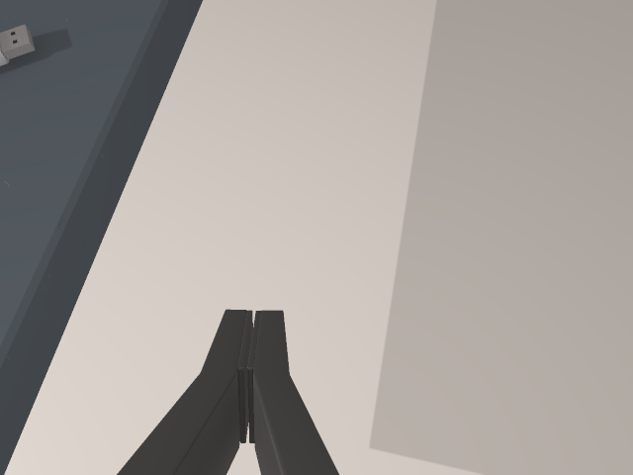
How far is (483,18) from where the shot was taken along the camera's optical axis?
1.059m

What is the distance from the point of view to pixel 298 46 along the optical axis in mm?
1047

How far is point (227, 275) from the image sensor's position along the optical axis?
0.833 meters

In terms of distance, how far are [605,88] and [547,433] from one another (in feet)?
2.089

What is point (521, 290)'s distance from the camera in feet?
2.646

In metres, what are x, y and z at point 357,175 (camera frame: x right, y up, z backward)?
(0.071, 0.108, -0.907)

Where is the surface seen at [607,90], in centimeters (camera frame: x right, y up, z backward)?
(53.4, 27.0, -96.8)

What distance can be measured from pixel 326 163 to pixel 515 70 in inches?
16.26

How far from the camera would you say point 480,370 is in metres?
0.756

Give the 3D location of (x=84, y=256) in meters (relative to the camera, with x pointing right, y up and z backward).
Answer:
(-0.090, -0.007, -0.196)

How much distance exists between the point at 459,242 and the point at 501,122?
26.1 cm

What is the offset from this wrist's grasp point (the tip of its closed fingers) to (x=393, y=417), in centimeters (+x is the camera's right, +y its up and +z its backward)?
(12.4, -22.5, -59.5)

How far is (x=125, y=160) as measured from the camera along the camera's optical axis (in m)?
0.215

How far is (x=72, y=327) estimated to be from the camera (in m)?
0.804

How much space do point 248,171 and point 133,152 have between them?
705mm

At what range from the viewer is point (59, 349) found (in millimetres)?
789

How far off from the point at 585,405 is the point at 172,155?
2.538 feet

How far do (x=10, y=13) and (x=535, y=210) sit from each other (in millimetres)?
812

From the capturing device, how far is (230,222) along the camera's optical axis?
87.6cm
